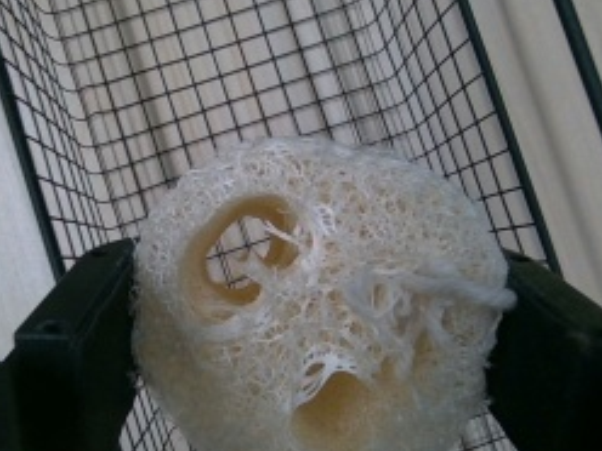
(1) pixel (x=353, y=316) vs pixel (x=379, y=42), which is further away
Solution: pixel (x=379, y=42)
(2) Which is the closer of the two, pixel (x=144, y=195) or pixel (x=389, y=449)?
Solution: pixel (x=389, y=449)
(3) Tell me the distance from the camera to pixel (x=125, y=27).
Solution: 23.9 cm
